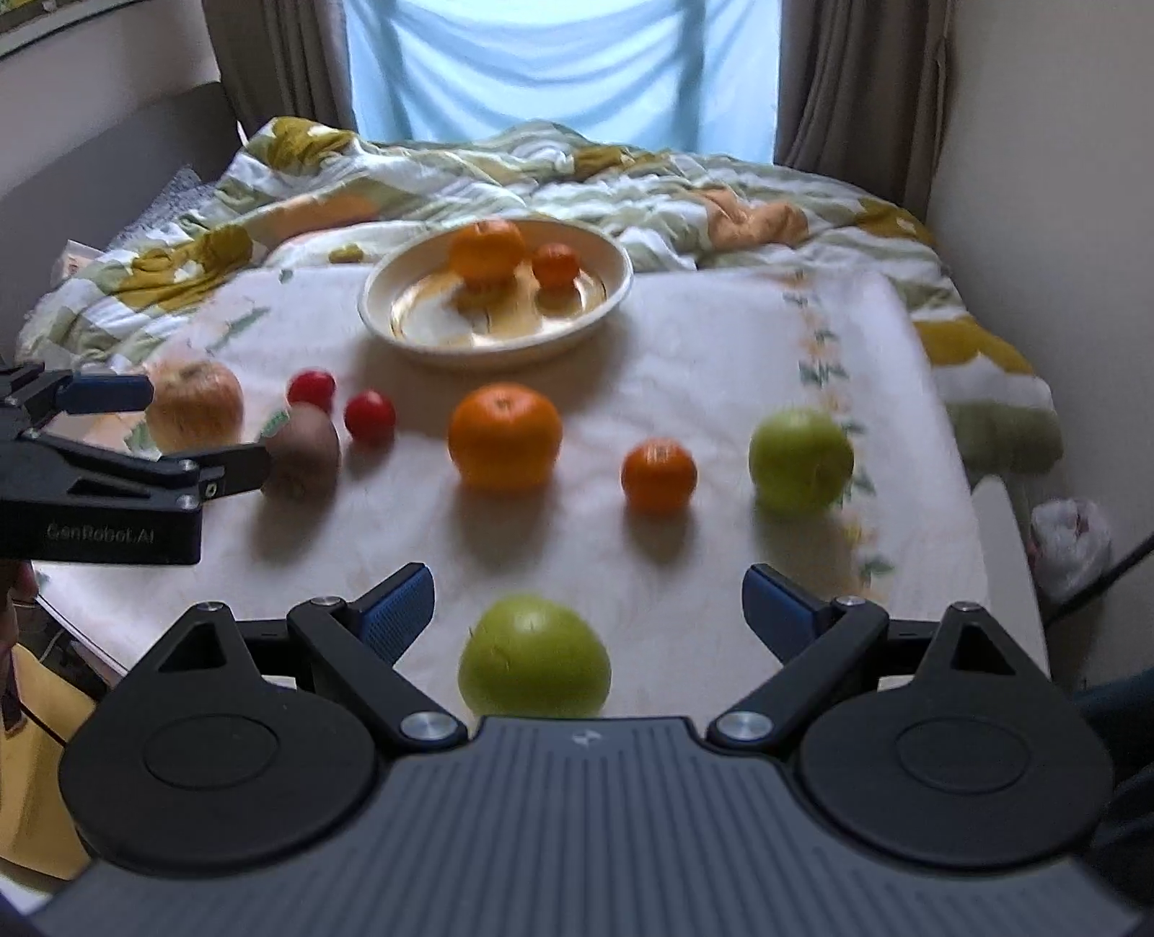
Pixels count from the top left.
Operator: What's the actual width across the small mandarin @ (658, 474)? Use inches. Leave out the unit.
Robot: 1.4
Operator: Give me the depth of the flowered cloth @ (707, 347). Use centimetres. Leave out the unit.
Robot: 35.2
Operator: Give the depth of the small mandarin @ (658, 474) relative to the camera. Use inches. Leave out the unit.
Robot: 9.7
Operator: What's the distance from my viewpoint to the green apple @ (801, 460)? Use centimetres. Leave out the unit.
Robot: 23.0
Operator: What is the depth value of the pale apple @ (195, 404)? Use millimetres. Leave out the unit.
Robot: 254
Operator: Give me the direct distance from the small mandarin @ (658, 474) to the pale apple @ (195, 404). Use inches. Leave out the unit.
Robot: 10.3
